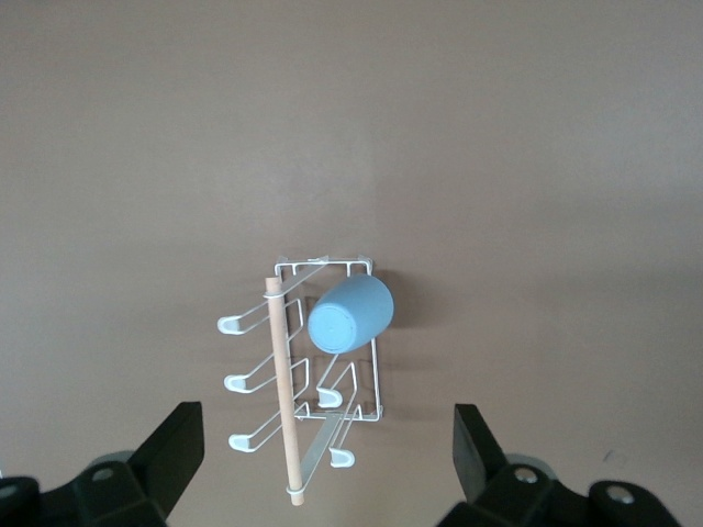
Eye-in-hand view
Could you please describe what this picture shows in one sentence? A white wire rack with a pale wooden bar and several hooks sits on a plain greyish-beige surface with a light blue cup on it, while dark gripper fingers are visible at the lower left and lower right.
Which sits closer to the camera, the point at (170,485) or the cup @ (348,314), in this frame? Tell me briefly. The point at (170,485) sits closer.
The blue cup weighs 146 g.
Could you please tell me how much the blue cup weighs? The blue cup weighs 146 g.
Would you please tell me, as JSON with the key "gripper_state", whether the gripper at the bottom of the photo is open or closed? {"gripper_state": "open"}
